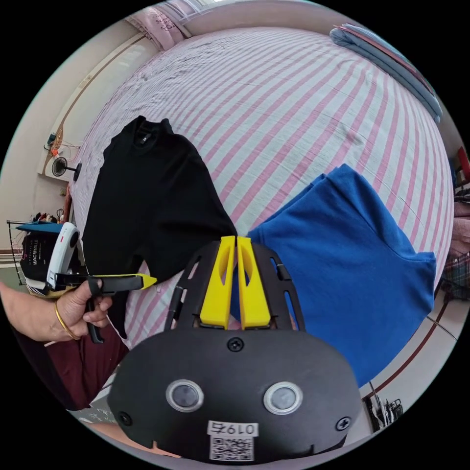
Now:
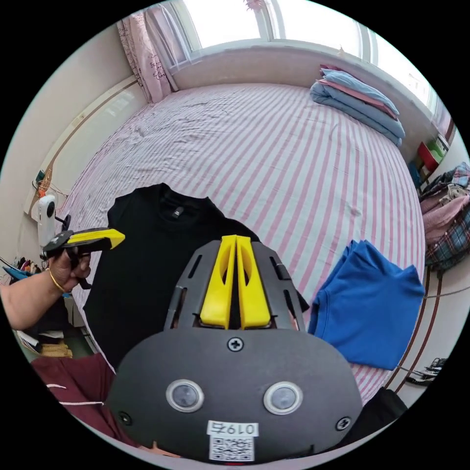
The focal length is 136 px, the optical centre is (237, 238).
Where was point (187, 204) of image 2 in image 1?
[153, 130]
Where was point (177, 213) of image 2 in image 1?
[144, 139]
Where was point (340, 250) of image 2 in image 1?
[311, 176]
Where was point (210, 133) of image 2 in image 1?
[198, 65]
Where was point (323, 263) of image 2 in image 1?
[276, 188]
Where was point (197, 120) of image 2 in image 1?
[193, 57]
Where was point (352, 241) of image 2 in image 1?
[335, 168]
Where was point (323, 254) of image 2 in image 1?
[281, 176]
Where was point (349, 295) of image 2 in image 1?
[305, 249]
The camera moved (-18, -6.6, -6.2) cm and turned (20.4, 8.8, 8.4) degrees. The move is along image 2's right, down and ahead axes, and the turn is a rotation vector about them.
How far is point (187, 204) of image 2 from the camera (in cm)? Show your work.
Same point in image 1: (153, 130)
Lens distortion: too large to triangulate
Depth by eye ~ 39.0 cm
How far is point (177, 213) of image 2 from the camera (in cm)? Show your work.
Same point in image 1: (144, 139)
Lens distortion: too large to triangulate
Depth by eye ~ 38.8 cm
